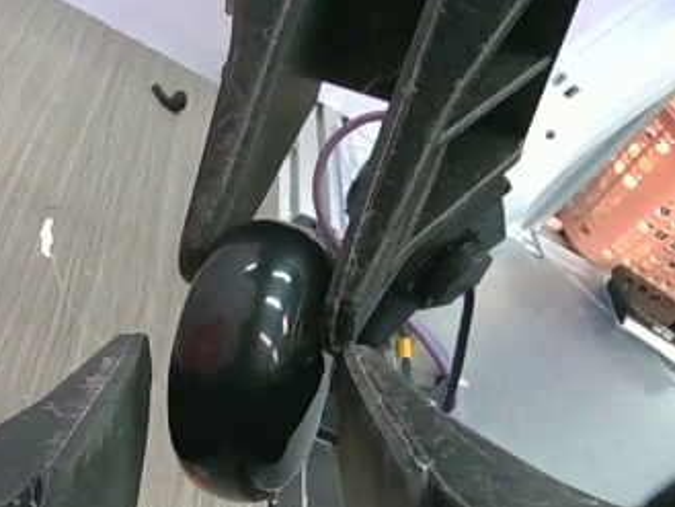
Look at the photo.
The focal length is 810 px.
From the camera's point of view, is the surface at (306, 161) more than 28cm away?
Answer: Yep.
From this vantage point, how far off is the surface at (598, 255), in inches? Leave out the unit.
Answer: 35.4
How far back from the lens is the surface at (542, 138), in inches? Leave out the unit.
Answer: 17.8
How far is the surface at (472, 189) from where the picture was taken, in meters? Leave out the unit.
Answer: 0.177
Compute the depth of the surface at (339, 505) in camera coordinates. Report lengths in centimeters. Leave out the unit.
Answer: 43.8
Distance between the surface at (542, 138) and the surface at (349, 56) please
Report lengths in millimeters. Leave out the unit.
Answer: 282
